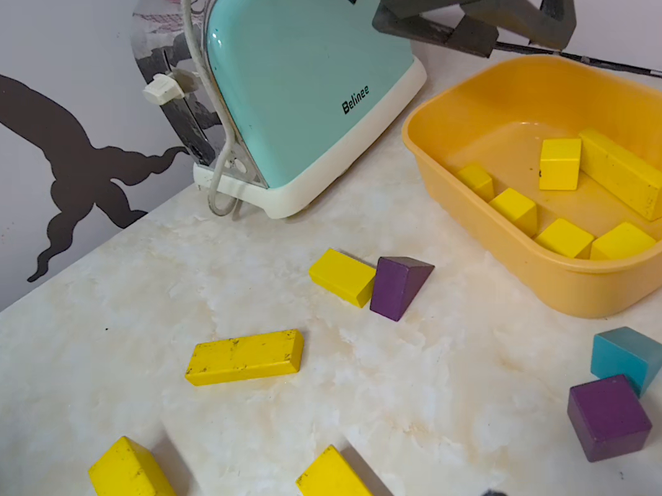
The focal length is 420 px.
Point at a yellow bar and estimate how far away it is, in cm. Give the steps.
Position in the image: (257, 356)
Opposite edges: (188, 366), (302, 350)
Size in the image = sqrt((302 - 188)^2 + (366 - 350)^2) = 115 px
Actual size: about 9.4 cm
Distance = focal length * actual size / size in the image = 420 * 9.4 / 115 = 34.3 cm
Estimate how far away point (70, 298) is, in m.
0.456
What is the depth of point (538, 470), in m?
0.234
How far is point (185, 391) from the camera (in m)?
0.334
